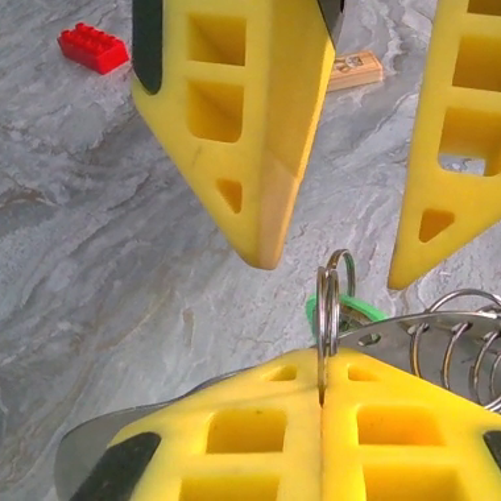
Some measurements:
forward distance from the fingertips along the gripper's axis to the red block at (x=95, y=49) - 401 millimeters.
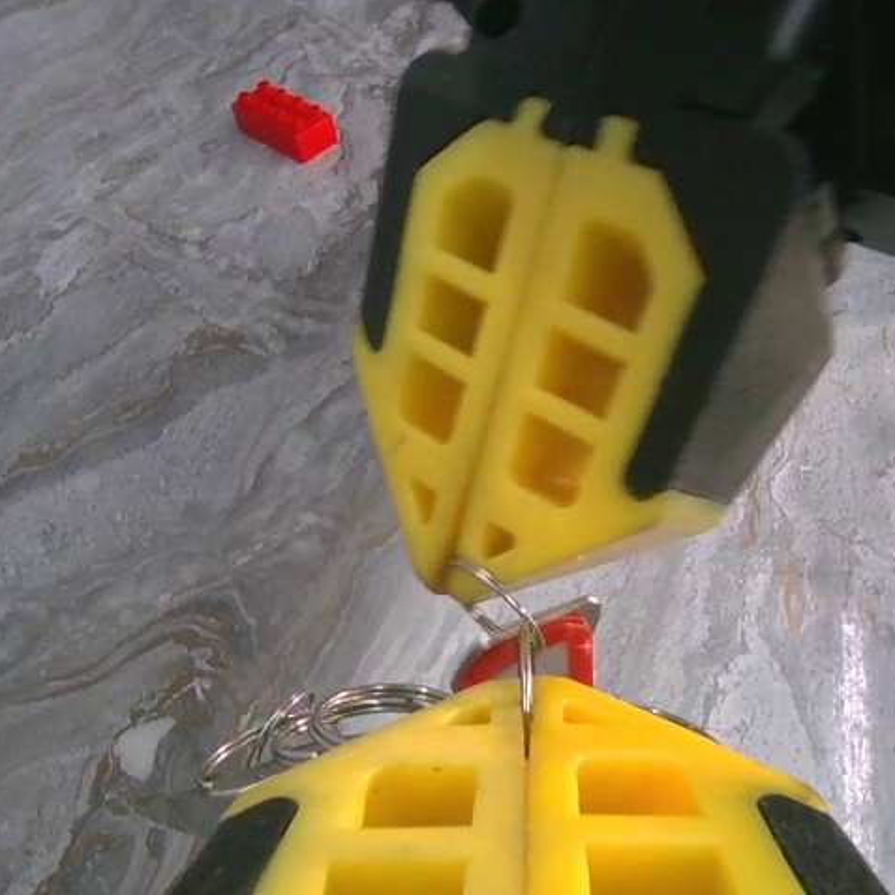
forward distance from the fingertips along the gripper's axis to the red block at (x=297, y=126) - 422 millimeters.
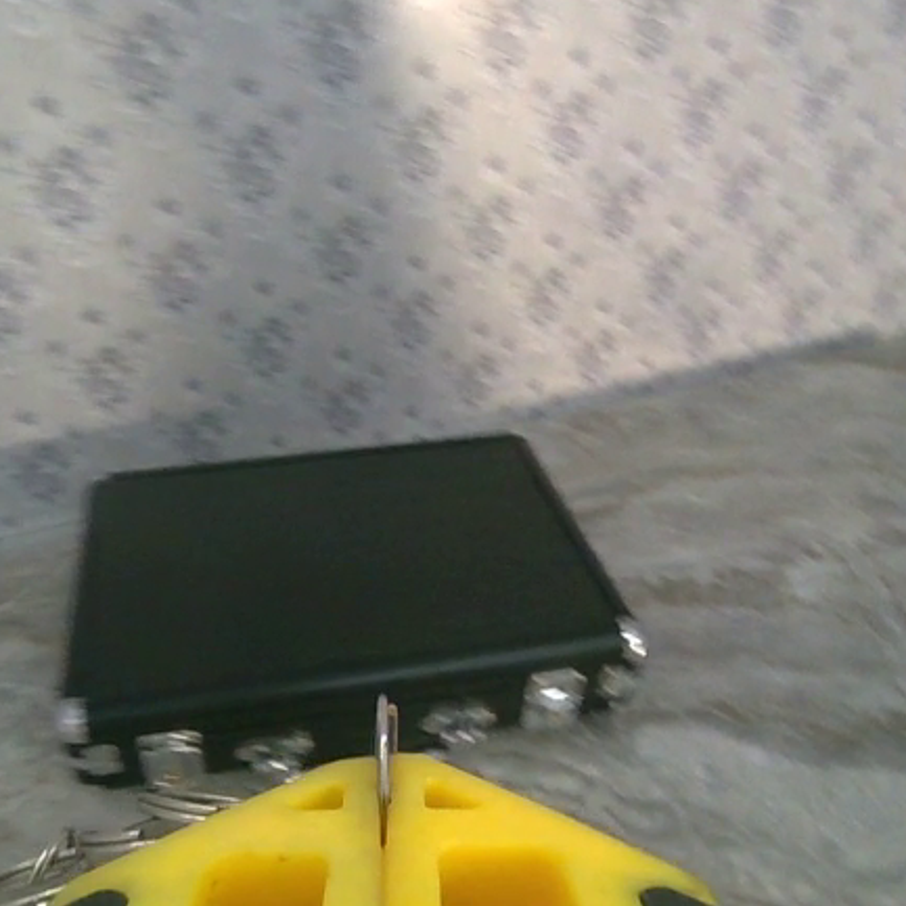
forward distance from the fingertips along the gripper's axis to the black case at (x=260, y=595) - 310 millimeters.
